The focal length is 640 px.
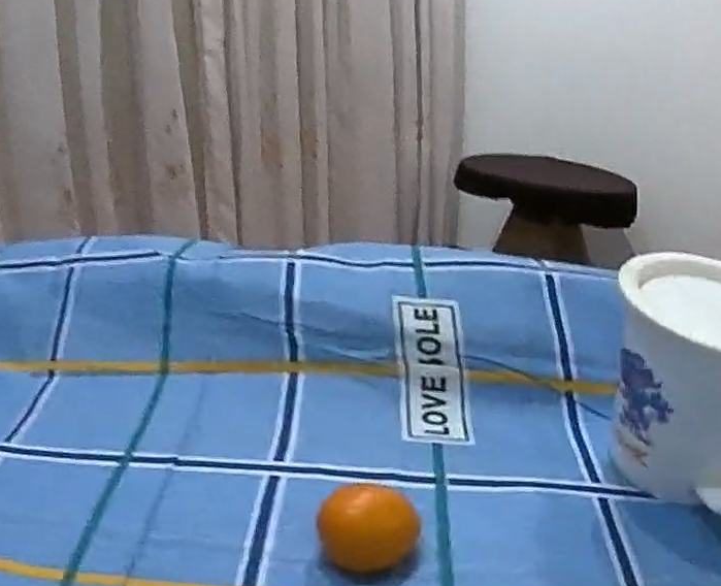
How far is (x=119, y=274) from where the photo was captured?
0.388m

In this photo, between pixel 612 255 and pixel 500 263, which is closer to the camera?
pixel 500 263

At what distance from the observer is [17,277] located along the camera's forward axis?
0.400m

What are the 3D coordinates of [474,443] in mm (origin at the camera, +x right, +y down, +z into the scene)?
(59, 75, 312)

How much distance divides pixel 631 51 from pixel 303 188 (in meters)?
1.376

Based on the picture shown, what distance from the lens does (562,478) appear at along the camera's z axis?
0.286 metres

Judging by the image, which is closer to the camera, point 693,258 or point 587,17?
point 693,258

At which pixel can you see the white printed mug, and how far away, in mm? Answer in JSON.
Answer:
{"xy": [697, 389], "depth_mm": 238}

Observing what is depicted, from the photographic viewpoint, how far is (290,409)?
329mm

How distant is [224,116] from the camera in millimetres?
1547

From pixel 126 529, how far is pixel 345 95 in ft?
6.362

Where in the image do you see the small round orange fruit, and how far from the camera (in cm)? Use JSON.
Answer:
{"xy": [367, 529], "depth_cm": 22.1}

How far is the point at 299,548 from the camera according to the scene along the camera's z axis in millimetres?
237

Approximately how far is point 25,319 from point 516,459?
1.055 ft

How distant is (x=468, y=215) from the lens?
2.621m

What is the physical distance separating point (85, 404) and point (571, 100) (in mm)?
2396

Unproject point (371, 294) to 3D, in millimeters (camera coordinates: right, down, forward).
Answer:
(6, 1, 365)

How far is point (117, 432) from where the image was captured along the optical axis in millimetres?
309

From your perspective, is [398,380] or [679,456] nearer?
[679,456]
